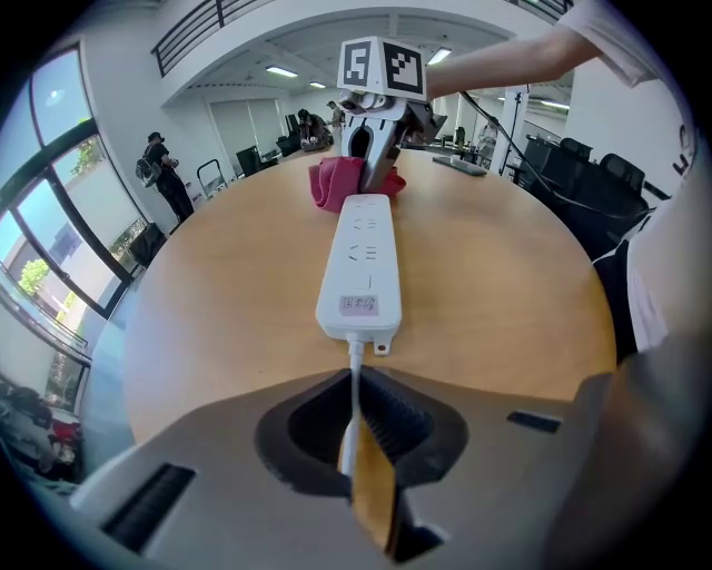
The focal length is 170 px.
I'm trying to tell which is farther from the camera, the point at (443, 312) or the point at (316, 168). My answer is the point at (316, 168).
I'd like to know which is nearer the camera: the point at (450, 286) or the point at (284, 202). The closer one is the point at (450, 286).
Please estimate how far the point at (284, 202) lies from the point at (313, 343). Somewhere around 28 cm.
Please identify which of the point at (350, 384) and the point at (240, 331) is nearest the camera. That's the point at (350, 384).
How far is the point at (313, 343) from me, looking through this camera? Depth: 12 cm.
